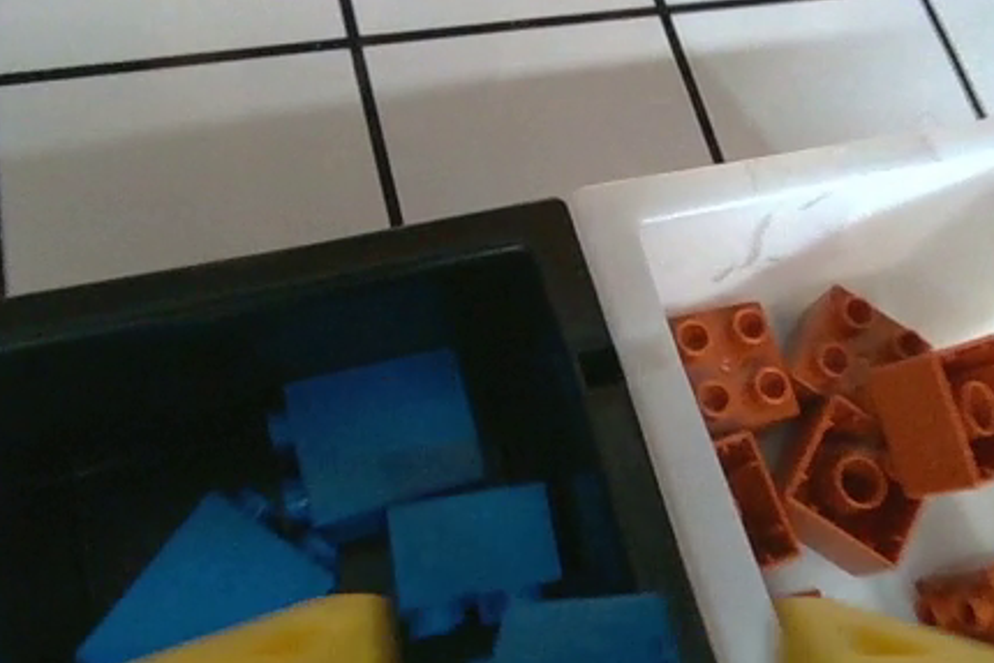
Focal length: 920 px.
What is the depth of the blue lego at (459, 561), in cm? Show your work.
True span ≈ 3.1 cm
Edge pixels: (394, 574), (553, 544)
Apparent span = √((553 - 394)² + (574 - 544)²) = 162 px
Distance = focal length × true span / apparent span = 920 × 3.1 / 162 = 17.6 cm
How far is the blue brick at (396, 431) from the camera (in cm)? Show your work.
True span ≈ 3.8 cm
Edge pixels: (297, 460), (470, 411)
Apparent span = √((470 - 297)² + (460 - 411)²) = 180 px
Distance = focal length × true span / apparent span = 920 × 3.8 / 180 = 19.4 cm
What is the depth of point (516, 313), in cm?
18.3
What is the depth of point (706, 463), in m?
0.161
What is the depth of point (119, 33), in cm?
25.7
